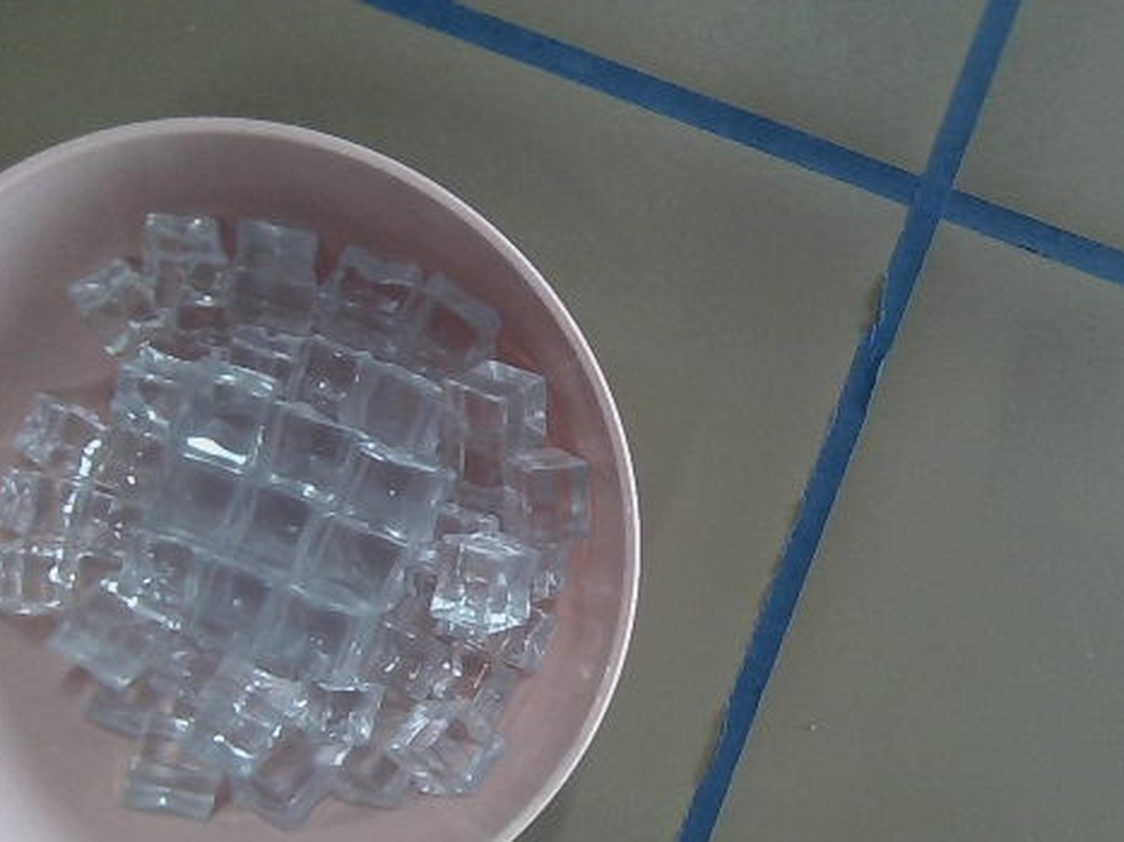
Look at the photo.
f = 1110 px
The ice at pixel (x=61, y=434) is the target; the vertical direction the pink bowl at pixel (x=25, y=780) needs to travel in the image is up.
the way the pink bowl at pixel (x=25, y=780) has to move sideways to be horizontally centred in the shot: right.
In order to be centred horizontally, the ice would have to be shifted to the right.
